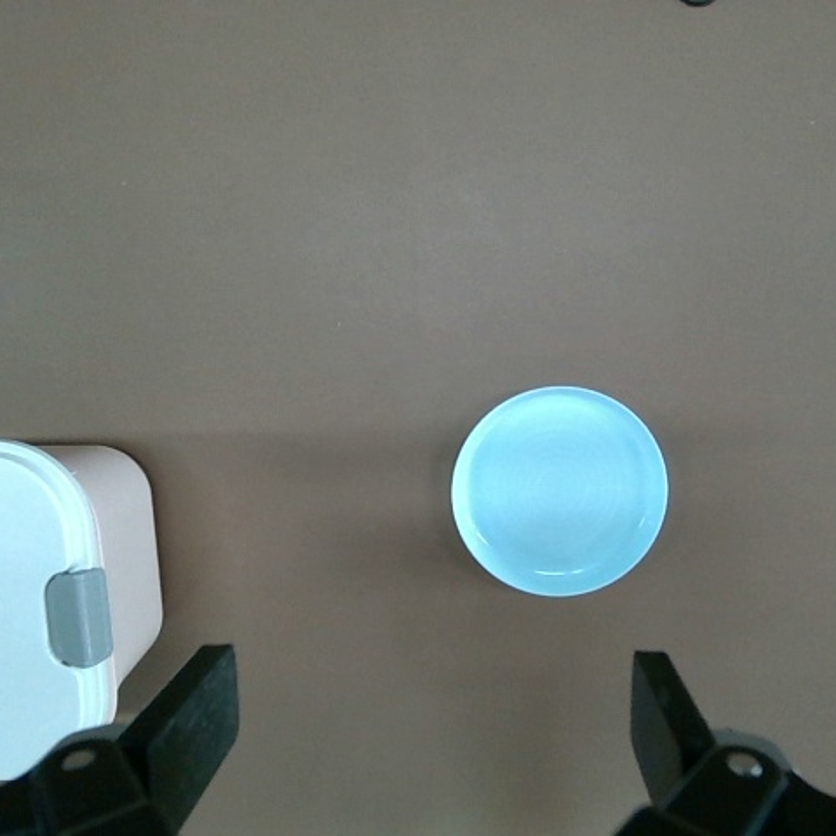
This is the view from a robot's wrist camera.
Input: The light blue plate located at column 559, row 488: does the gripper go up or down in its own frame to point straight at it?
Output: down
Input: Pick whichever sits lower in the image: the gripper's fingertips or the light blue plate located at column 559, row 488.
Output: the gripper's fingertips
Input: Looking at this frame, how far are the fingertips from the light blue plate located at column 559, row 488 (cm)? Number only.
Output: 42.8
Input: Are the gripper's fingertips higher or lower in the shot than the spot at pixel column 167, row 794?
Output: higher
